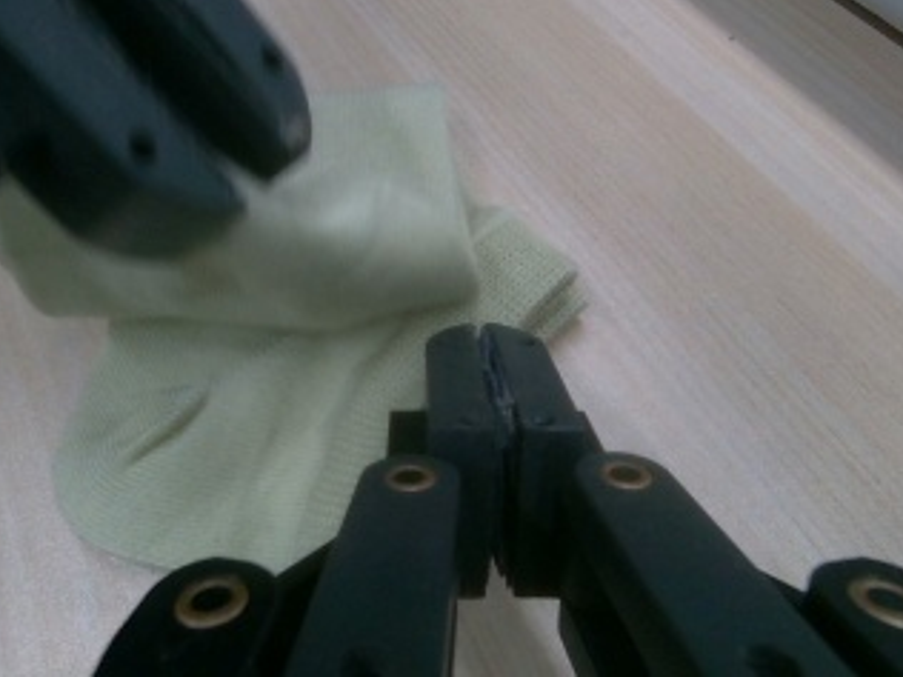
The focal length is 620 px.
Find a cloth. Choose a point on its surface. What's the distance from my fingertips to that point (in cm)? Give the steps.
Where the fingertips would meet: pixel (471, 370), depth ~ 11.2 cm
Cloth: pixel (261, 361), depth ~ 11.6 cm
Ahead = object depth - fingertip depth = 11.6 - 11.2 = 0.4 cm
Right of the fingertips ~ -3.9 cm
Down from the fingertips ~ -0.1 cm
Distance = sqrt(ahead**2 + right**2 + down**2) = sqrt(0.4**2 + (-3.9)**2 + (-0.1)**2) = 3.9 cm
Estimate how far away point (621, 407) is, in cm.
11.7
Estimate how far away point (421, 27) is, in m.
0.173
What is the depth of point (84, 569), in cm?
11.0
